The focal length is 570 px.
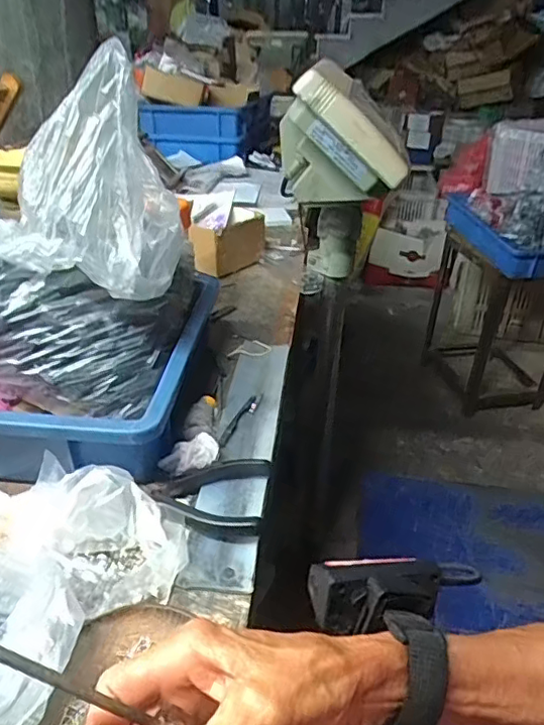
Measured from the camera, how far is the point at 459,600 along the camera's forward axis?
0.958 m

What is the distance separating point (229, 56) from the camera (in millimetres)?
1880

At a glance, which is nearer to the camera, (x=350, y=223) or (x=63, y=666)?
(x=63, y=666)

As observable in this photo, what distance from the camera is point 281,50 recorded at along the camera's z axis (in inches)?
96.66

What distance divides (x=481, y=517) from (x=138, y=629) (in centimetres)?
96.8

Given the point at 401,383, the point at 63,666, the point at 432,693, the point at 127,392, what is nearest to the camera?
the point at 432,693

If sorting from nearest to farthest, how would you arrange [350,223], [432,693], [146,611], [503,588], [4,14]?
[432,693], [146,611], [350,223], [503,588], [4,14]

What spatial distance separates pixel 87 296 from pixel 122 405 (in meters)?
0.095

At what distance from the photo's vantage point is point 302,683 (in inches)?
8.89

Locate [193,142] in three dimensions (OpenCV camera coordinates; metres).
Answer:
(-0.199, -0.552, 1.459)

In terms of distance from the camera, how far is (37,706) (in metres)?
0.274

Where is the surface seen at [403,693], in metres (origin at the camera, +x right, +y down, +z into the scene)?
(0.061, 0.154, 0.260)

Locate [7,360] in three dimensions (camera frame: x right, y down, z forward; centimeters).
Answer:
(-21.8, -0.1, 46.9)

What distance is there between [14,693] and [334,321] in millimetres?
647

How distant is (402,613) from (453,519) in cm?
92.5

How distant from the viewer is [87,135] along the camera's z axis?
441 millimetres

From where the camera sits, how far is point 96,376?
18.65 inches

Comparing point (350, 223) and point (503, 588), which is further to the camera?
point (503, 588)

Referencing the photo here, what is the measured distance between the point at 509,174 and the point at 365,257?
636 millimetres

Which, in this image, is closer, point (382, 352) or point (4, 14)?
point (4, 14)

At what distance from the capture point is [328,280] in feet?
2.667

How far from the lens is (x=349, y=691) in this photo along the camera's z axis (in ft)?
0.777

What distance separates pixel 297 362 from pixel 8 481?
2.807 ft
